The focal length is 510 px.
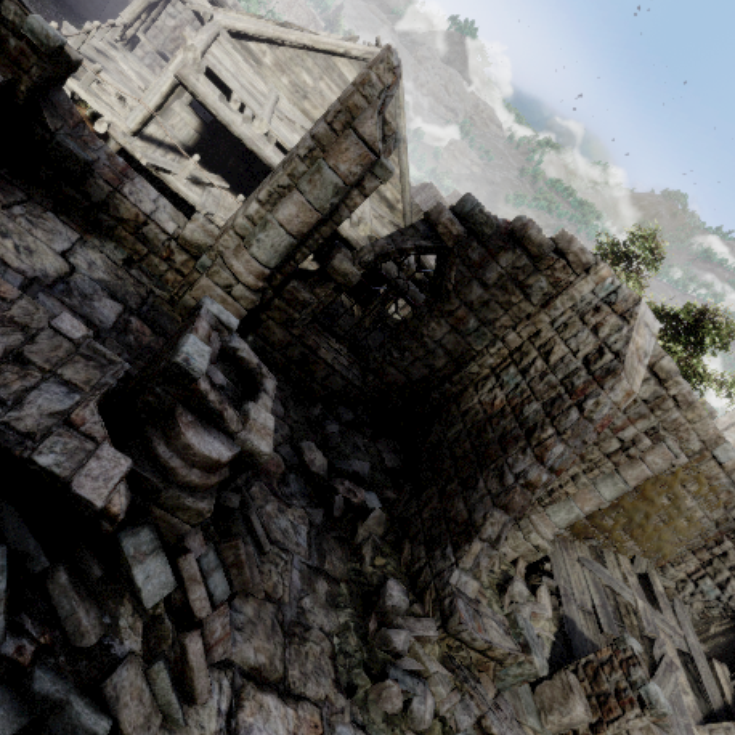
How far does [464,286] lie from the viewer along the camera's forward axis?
1013cm

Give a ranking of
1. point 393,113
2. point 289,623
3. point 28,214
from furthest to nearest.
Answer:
point 393,113, point 28,214, point 289,623

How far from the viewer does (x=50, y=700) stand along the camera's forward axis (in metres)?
3.55

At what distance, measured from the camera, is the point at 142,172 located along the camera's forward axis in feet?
50.4

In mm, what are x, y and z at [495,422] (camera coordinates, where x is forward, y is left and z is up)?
(9725, -2340, -1047)

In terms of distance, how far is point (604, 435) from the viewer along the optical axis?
12.6 metres

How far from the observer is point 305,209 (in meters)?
8.46

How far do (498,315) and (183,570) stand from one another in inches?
308

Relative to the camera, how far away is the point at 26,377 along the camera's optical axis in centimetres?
391

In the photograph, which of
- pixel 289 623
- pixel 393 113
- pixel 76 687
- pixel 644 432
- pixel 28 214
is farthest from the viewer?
pixel 393 113

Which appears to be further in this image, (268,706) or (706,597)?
(706,597)

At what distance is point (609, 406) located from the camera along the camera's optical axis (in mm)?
8680

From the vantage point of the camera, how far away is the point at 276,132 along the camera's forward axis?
13924 millimetres

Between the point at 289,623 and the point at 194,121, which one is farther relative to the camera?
the point at 194,121

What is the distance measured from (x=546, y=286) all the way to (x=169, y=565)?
8.51 m

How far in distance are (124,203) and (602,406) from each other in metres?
8.67

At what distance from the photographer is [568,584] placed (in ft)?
43.2

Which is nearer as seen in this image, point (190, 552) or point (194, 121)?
point (190, 552)

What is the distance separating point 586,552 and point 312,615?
1031 centimetres

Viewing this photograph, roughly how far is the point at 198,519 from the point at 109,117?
1179 cm

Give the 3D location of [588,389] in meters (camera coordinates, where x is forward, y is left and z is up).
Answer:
(8.71, -3.58, -0.37)

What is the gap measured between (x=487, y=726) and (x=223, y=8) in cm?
1943

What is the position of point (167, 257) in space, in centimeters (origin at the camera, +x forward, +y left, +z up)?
(916, 365, 199)
